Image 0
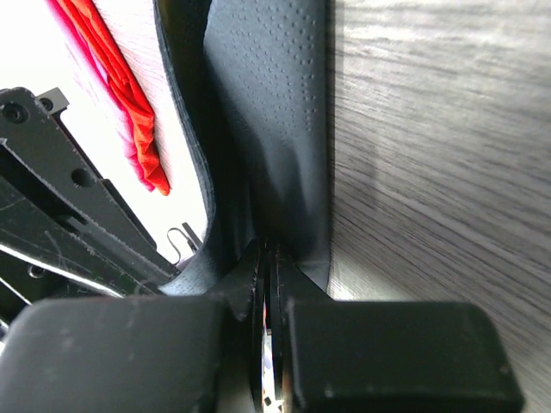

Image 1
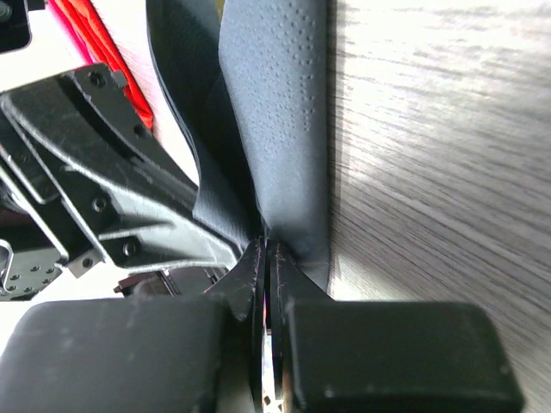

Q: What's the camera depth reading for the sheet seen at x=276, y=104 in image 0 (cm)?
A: 9 centimetres
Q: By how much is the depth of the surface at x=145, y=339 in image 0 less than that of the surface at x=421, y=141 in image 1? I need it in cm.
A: 3 centimetres
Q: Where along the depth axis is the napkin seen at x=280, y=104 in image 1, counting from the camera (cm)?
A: 9 centimetres
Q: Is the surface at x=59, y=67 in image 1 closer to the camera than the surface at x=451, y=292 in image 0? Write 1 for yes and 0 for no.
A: 0
